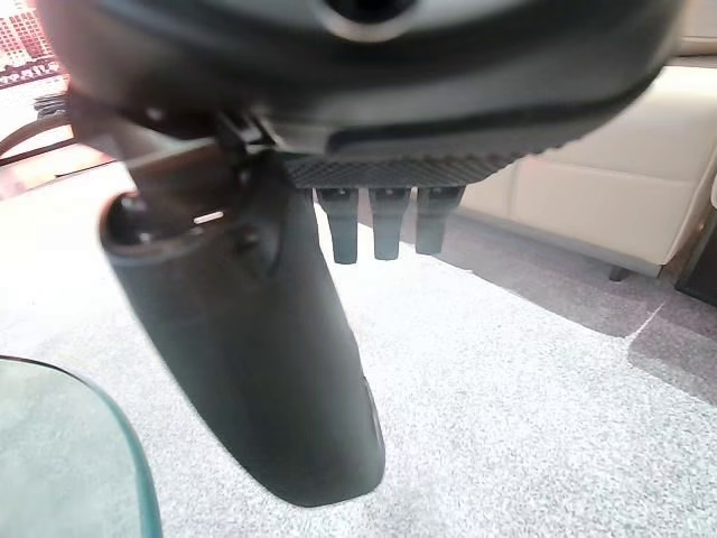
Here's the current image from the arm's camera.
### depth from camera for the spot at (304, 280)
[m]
0.066 metres

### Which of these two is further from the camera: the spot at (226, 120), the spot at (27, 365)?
the spot at (27, 365)

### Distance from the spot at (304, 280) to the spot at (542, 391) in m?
0.572 metres

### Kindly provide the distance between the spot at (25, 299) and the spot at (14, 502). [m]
1.262 metres

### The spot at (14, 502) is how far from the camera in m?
0.146 metres

